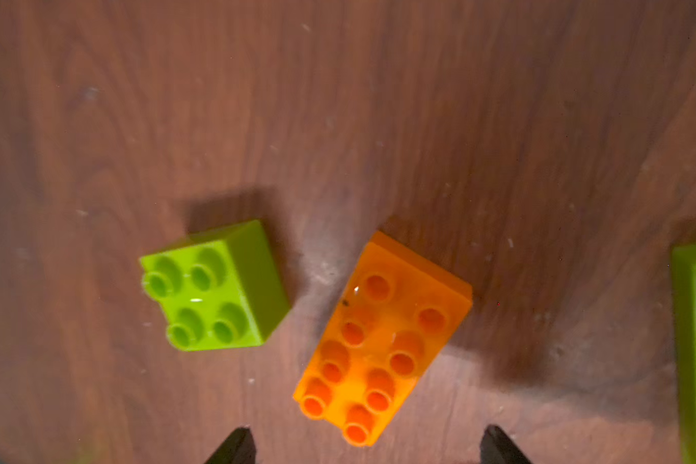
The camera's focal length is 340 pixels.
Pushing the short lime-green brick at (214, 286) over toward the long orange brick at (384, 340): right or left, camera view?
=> Right
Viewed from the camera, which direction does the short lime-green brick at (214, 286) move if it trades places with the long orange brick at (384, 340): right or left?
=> Right
